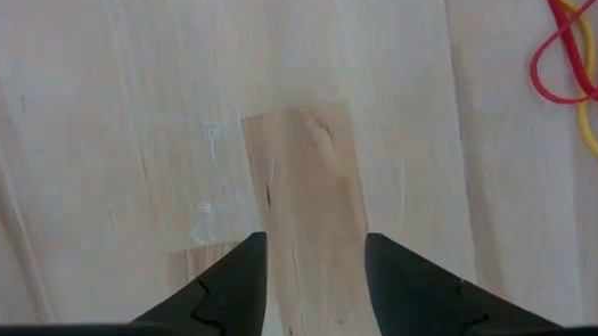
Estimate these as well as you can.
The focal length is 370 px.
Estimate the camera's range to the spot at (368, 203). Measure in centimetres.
That's 15.3 cm.

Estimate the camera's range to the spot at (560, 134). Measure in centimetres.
That's 15.7 cm.

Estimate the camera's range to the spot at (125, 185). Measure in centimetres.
That's 14.4 cm.

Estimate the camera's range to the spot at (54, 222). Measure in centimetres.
That's 14.3 cm.

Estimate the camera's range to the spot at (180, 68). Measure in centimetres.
That's 14.2 cm.

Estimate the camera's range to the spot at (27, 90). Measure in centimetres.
That's 13.8 cm.

